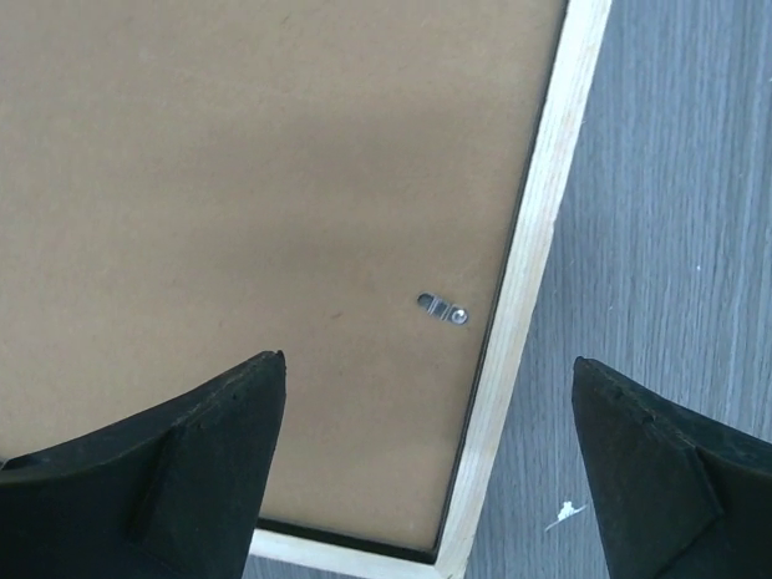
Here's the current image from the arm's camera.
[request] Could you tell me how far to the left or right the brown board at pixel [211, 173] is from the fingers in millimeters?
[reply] 89 millimeters to the left to line up with the brown board at pixel [211, 173].
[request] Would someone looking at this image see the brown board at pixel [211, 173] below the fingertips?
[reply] No.
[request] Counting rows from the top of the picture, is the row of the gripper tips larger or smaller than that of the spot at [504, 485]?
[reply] The row number is smaller for the gripper tips.
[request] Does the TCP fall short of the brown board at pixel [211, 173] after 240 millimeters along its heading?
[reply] no
